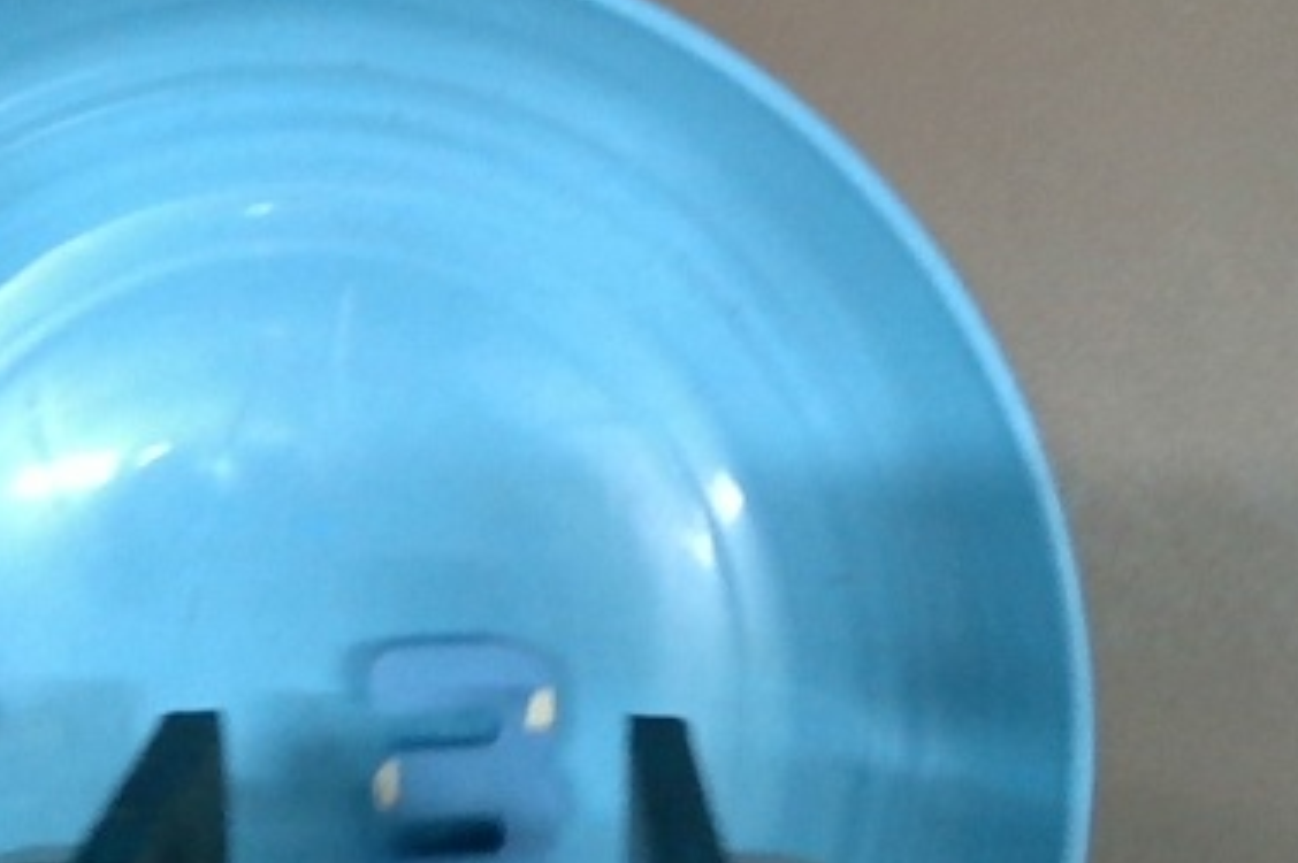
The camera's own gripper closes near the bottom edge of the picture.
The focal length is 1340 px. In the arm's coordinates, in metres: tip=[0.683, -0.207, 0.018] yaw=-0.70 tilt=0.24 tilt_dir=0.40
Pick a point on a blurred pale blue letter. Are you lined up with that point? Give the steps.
Blurred pale blue letter: at (464, 774)
Where the gripper would land: (416, 812)
Error right in the picture ≈ 0.006 m
Error up in the picture ≈ 0.004 m
Picture right, in the arm's axes = (cos(yaw), sin(yaw)) = (cos(-0.70), sin(-0.70)) = (0.765, -0.644)
Picture up, in the arm's axes = (-sin(yaw), cos(yaw)) = (0.644, 0.765)
Move = error right × picture right + error up × picture up = 0.006 × (0.765, -0.644) + 0.004 × (0.644, 0.765) = (0.007, -0.001) m
Goal = tip + move = (0.683, -0.207) + (0.007, -0.001) = (0.690, -0.208) m
Length of the move = √(0.007² + (-0.001)²) = 0.007 m
Lined up (within 0.02 m)? 0.007 < 0.02, so yes
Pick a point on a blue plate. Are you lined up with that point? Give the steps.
Blue plate: at (257, 177)
Where the gripper would land: (416, 812)
Error right in the picture ≈ -0.020 m
Error up in the picture ≈ 0.085 m
Picture right, in the arm's axes = (cos(yaw), sin(yaw)) = (cos(-0.70), sin(-0.70)) = (0.765, -0.644)
Picture up, in the arm's axes = (-sin(yaw), cos(yaw)) = (0.644, 0.765)
Move = error right × picture right + error up × picture up = -0.020 × (0.765, -0.644) + 0.085 × (0.644, 0.765) = (0.039, 0.078) m
Goal = tip + move = (0.683, -0.207) + (0.039, 0.078) = (0.722, -0.129) m
Length of the move = √(0.039² + 0.078²) = 0.087 m
Lined up (within 0.02 m)? 0.087 ≥ 0.02, so no
